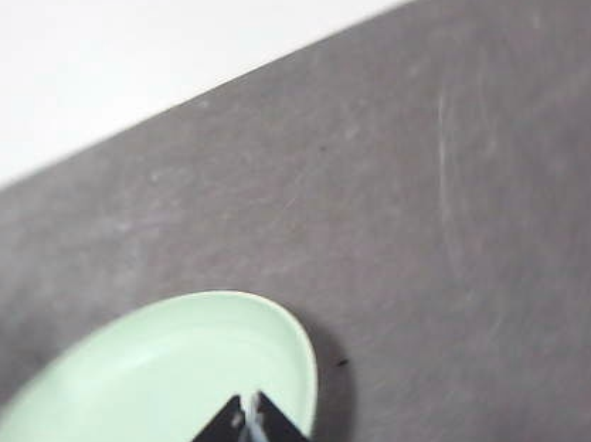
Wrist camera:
**Please report the distance between the fingertips and the pale green plate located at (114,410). Roughly is fine.**
approximately 243 millimetres

